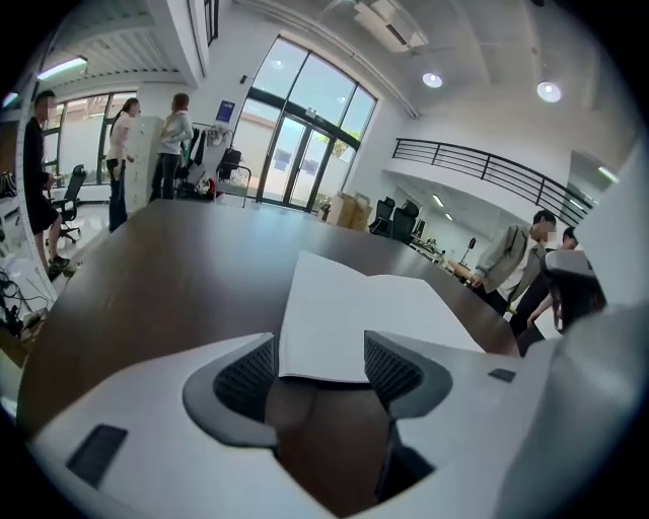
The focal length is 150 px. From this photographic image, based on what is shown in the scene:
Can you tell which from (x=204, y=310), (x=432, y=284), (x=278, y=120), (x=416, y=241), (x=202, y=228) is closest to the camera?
(x=204, y=310)

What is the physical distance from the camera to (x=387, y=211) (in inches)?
115.15

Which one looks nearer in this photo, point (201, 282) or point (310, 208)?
point (201, 282)

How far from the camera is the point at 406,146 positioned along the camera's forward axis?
4.038 metres

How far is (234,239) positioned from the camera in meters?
0.264

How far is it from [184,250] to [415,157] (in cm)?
577.0

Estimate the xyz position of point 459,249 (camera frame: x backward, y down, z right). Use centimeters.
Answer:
(-522.5, -39.9, 583.3)

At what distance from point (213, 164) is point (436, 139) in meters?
5.904

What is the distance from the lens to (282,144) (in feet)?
10.622

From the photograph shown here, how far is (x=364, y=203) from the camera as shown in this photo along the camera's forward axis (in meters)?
4.520

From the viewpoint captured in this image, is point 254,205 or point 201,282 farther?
point 254,205

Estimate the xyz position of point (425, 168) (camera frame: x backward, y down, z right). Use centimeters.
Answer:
(-360.6, -266.2, 300.9)

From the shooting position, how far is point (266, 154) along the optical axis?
10.427 ft

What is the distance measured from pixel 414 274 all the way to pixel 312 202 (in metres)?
4.513

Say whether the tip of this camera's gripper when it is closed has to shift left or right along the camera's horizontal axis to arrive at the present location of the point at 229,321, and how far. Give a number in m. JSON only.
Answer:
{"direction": "left", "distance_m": 0.105}

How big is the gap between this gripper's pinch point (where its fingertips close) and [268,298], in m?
0.108

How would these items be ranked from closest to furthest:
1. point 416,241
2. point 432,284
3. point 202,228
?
point 202,228
point 432,284
point 416,241

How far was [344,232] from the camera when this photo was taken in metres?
0.589

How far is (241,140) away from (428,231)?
7859mm

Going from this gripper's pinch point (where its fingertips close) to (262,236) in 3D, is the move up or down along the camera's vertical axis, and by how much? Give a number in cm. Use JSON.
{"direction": "up", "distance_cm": 10.2}

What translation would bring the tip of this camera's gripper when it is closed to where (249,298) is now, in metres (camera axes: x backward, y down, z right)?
(-0.063, -0.005, -0.097)

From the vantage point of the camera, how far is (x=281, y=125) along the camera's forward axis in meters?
2.930

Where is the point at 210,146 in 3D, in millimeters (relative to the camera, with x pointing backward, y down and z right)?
(-2142, -2177, -2162)

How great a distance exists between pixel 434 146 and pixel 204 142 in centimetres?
578.4

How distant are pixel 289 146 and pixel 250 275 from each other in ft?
14.287

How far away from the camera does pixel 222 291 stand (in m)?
0.164

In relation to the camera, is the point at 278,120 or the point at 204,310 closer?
the point at 204,310
